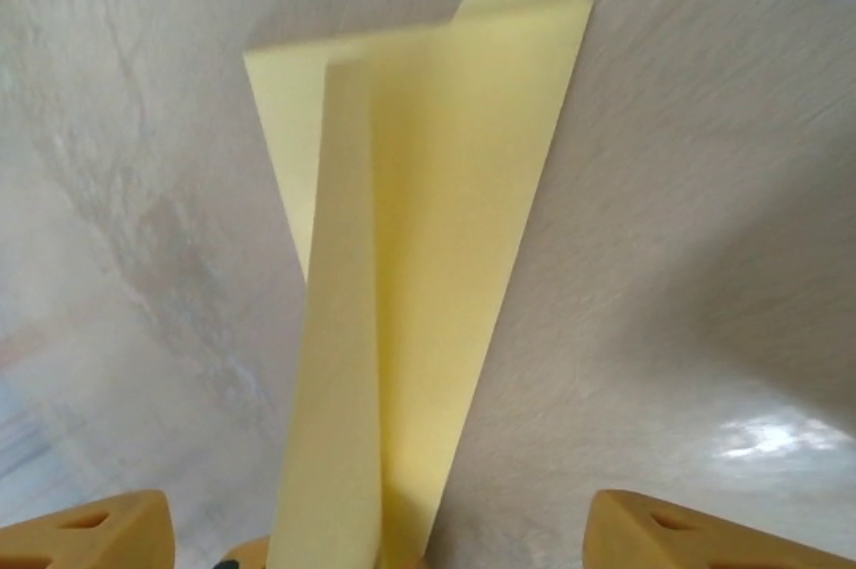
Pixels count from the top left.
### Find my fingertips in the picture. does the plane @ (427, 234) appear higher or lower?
higher

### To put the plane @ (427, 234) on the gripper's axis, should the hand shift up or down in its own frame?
up

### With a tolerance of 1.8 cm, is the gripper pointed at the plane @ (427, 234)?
no

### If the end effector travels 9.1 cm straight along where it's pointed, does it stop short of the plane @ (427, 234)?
no

